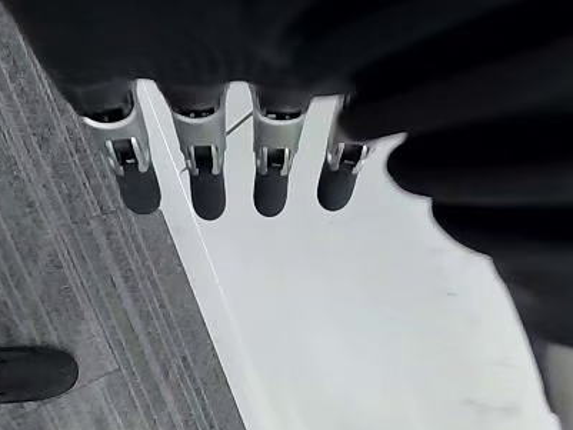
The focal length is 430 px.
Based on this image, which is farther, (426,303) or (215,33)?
(426,303)

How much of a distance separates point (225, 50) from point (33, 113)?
0.617 metres

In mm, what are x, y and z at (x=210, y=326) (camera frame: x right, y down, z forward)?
(-117, 171, 646)

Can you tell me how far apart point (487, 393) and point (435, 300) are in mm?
79

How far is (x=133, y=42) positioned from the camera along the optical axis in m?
0.070

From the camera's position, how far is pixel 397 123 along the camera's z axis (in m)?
0.071

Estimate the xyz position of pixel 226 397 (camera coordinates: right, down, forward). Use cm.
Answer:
(-9.5, 28.7, 65.0)

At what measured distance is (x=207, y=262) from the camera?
0.611m

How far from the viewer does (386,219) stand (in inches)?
13.72

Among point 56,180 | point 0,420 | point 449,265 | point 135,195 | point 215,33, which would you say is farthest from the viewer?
point 56,180

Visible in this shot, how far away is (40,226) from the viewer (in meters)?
0.562

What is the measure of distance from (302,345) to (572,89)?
47.2 cm

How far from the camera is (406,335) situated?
1.199 feet

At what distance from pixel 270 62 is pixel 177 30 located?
1.5cm

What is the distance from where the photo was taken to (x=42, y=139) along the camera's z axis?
22.97 inches

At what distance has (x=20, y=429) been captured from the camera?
50.0cm

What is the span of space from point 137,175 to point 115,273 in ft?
1.695

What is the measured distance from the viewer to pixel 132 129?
0.118 meters

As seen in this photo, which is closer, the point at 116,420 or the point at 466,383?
the point at 466,383

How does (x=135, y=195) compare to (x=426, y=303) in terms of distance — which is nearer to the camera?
(x=135, y=195)

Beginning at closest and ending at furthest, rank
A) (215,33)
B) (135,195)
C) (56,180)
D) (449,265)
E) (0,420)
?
1. (215,33)
2. (135,195)
3. (449,265)
4. (0,420)
5. (56,180)

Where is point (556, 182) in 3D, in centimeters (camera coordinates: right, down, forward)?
(3.9, -0.5, 6.4)
